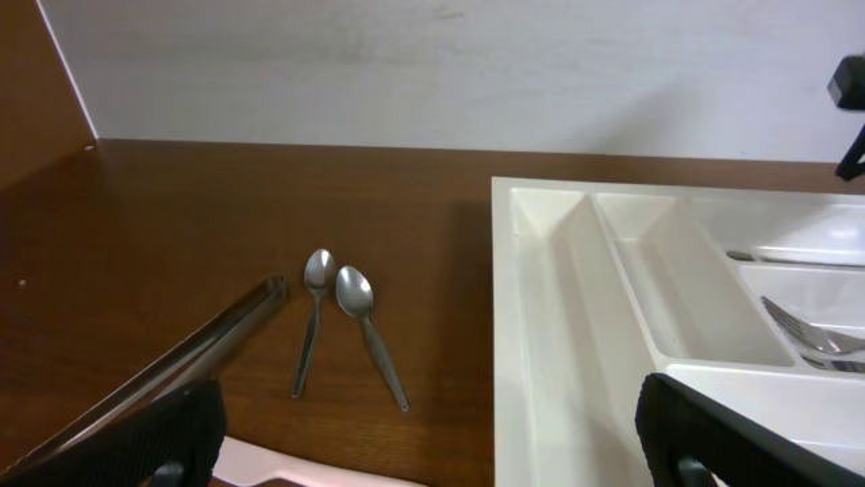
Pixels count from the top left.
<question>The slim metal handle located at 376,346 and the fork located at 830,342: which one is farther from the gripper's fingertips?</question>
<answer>fork</answer>
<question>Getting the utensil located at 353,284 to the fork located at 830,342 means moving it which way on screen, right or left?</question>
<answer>right</answer>
